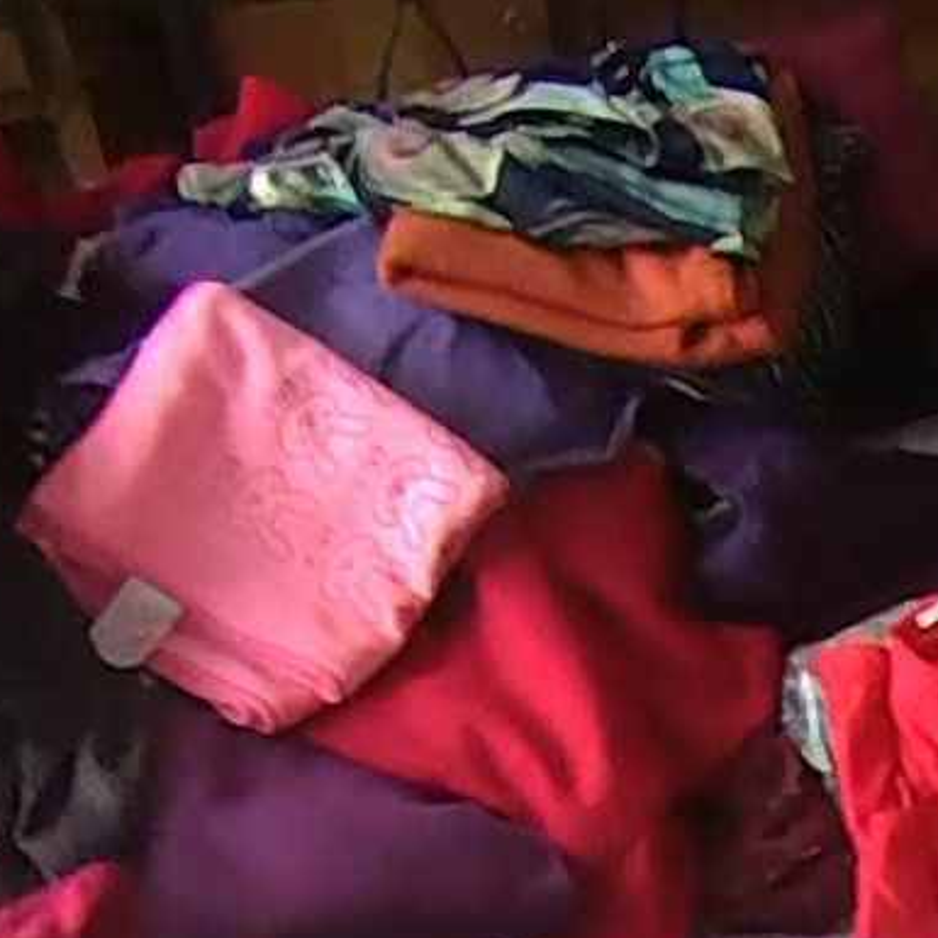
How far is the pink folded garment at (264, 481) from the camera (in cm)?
71.4
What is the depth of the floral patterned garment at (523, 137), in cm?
87.3
